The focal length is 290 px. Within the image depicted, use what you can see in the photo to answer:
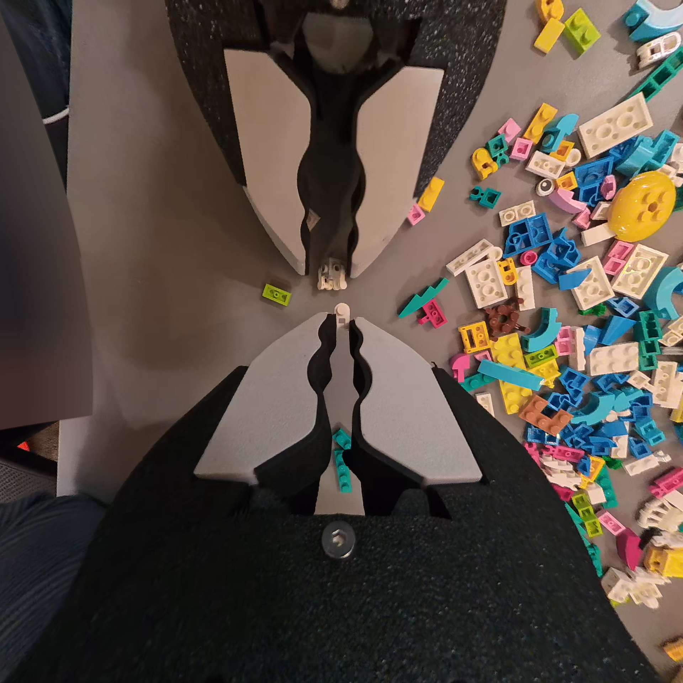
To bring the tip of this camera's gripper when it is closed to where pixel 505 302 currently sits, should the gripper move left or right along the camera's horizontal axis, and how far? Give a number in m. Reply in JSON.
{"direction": "right", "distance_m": 0.093}

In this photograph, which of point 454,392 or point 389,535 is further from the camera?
point 454,392

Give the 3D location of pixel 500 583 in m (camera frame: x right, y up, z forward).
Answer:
(0.025, -0.037, 0.044)

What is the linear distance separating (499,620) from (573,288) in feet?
0.542

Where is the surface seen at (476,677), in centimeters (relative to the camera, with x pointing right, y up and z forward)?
(1.7, -4.3, 3.6)

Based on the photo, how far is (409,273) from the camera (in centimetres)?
16.7

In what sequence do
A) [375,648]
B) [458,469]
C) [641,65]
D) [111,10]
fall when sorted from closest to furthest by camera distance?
[375,648]
[458,469]
[641,65]
[111,10]

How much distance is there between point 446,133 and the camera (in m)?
0.102

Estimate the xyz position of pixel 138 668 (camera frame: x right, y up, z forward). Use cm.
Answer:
(-2.6, -4.2, 3.7)

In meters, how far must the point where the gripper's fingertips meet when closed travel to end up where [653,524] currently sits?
0.229

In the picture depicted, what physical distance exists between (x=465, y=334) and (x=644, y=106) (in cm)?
12.7

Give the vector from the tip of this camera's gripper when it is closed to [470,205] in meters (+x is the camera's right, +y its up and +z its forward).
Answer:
(0.069, 0.064, 0.013)

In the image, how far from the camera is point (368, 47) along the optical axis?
94mm

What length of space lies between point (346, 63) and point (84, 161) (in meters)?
0.174

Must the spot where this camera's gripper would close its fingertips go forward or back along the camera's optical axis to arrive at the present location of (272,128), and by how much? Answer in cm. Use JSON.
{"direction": "back", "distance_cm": 4.2}

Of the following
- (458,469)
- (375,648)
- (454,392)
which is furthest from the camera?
(454,392)

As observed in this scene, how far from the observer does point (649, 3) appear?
0.125 m

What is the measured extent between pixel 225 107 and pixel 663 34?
0.197 meters

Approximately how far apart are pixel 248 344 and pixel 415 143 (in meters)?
0.141

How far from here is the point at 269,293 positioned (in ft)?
0.576

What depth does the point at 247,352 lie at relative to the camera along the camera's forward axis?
0.617 ft

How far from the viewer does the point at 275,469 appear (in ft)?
0.211

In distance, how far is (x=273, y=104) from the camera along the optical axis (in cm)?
9.6

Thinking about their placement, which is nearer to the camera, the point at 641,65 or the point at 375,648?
the point at 375,648

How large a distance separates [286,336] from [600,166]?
175mm

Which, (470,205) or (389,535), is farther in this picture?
(470,205)

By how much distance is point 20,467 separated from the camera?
24.8cm
